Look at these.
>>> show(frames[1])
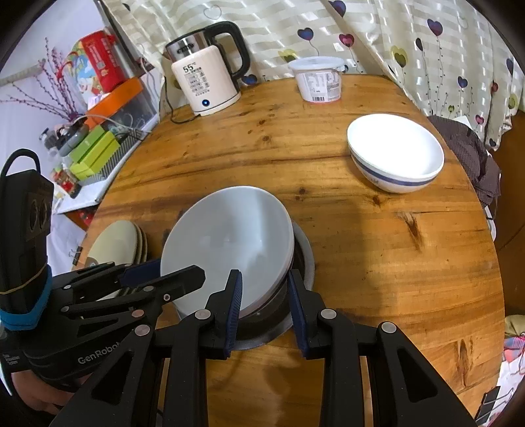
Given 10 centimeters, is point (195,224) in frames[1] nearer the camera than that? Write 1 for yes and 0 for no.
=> 0
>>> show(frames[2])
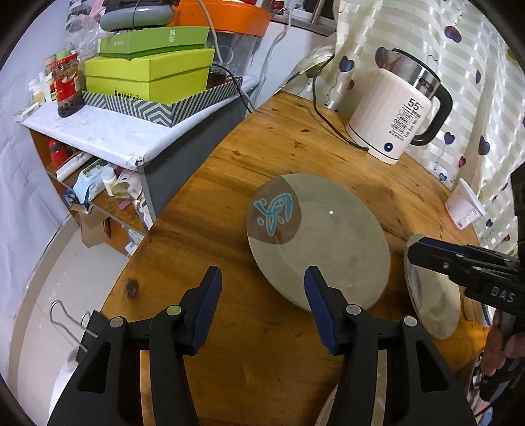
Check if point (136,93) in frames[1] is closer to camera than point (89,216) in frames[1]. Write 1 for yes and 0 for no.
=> 1
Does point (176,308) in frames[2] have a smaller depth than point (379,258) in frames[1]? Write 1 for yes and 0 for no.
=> 1
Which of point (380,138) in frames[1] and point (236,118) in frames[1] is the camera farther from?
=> point (236,118) in frames[1]
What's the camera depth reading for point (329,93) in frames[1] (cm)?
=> 32.5 centimeters
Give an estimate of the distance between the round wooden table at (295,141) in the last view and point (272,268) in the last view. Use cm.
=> 22.1 centimeters
